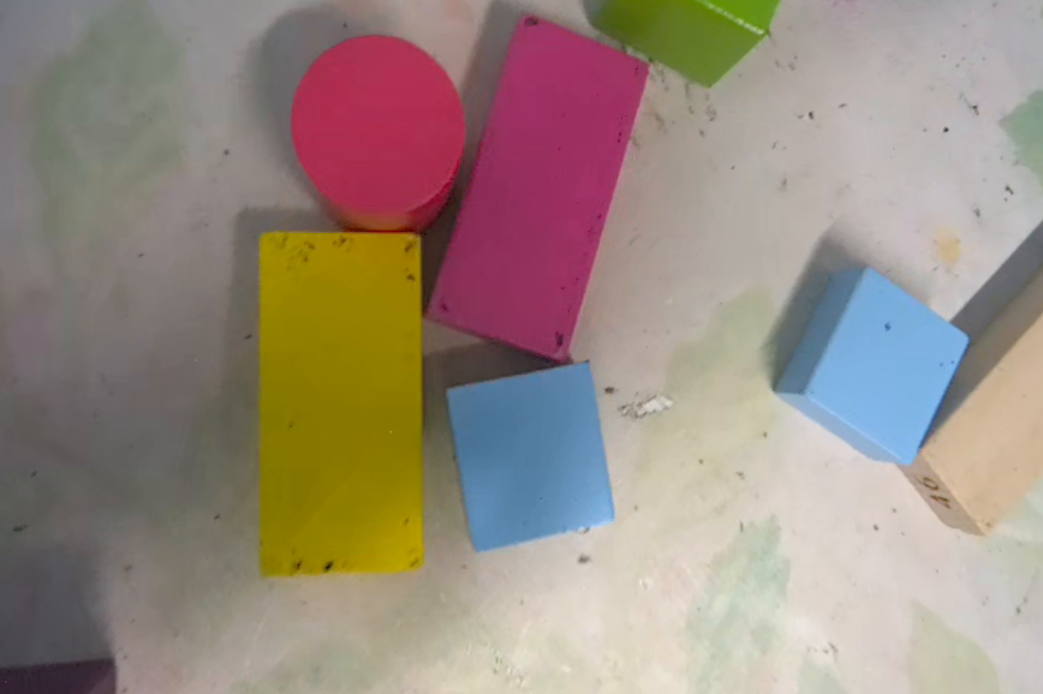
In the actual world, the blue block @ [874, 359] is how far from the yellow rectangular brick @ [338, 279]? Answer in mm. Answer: 108 millimeters.
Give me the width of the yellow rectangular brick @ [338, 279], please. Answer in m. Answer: 0.028 meters.
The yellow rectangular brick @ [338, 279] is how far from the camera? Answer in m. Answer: 0.147 meters.
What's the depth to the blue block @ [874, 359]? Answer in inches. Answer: 6.6 inches.
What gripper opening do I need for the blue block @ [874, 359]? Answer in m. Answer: 0.032 meters.
